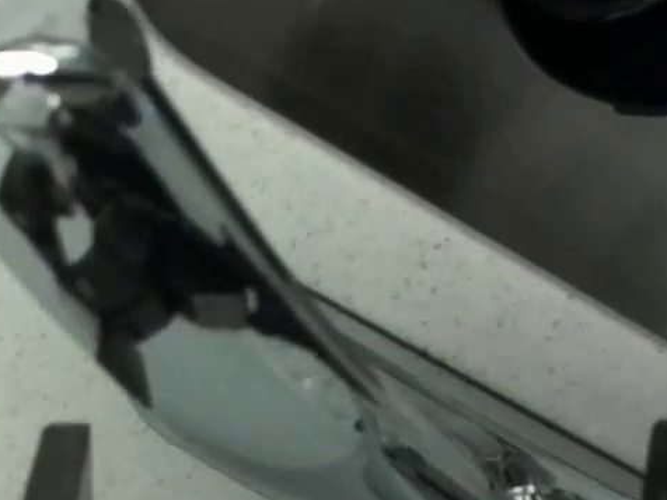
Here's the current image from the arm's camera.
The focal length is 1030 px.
How much more remote from the camera is the steel sink at pixel <356, 84> than point <540, 419>, in cm? No need to be exact. Write numbers in words.
=> Ten centimetres
What's the z-distance of point <495, 469> from the camera, in cm? No need to be exact. Write numbers in words.
=> Twenty-nine centimetres
How far is point <632, 360> from me, looking through this camera, in cm? No need to be exact. Write numbers in words.
=> Twenty-nine centimetres
Say which is nearer to the lens: point <650, 378> or point <527, 228>.
=> Point <650, 378>
I need to know if point <505, 485> is closer than 13 centimetres to the camera. (yes/no)
=> No
How far is it from point <527, 228> over to point <540, 419>, in cm? No need to be exact. Write numbers in words.
=> Fifteen centimetres
